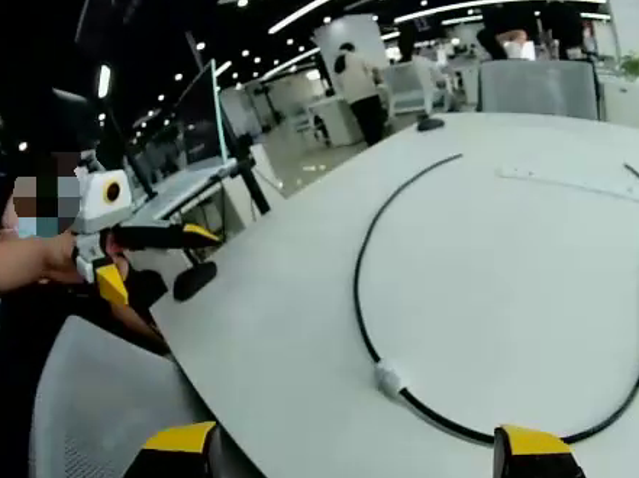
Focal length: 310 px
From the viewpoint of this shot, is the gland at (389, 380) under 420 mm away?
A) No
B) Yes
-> B
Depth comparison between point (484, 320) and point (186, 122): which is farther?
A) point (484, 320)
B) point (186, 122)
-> B
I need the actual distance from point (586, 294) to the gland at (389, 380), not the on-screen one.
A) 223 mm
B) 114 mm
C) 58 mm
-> A
